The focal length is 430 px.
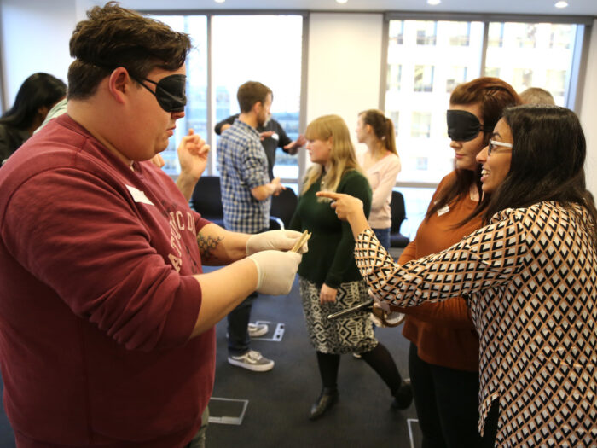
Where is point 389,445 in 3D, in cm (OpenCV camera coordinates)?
(48, 117, 225)

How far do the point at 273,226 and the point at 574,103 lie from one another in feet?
14.0

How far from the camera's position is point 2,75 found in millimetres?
5336

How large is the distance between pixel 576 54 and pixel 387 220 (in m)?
4.28

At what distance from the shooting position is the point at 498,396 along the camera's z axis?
3.58 feet

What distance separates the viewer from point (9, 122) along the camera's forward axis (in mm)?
2227

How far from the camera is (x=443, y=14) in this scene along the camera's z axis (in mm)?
5309

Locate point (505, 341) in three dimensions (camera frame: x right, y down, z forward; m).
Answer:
(0.51, 0.29, 1.06)

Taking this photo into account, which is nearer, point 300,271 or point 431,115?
point 300,271

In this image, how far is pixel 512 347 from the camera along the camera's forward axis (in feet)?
3.40

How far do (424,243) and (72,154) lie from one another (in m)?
1.20

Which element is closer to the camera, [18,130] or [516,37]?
[18,130]

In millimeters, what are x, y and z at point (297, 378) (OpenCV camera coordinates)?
(-9, 1032, 2852)

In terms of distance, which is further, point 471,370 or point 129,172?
point 471,370

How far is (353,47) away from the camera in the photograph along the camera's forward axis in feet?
17.6

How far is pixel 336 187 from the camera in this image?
227 centimetres

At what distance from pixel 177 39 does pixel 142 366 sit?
0.68 metres

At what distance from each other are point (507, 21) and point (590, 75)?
127 centimetres

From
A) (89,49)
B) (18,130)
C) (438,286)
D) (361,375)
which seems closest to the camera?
(89,49)

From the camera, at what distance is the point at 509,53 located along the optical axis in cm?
550

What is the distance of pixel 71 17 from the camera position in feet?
16.5

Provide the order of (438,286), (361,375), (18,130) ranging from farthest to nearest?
(361,375), (18,130), (438,286)

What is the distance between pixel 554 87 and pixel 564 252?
19.1 feet
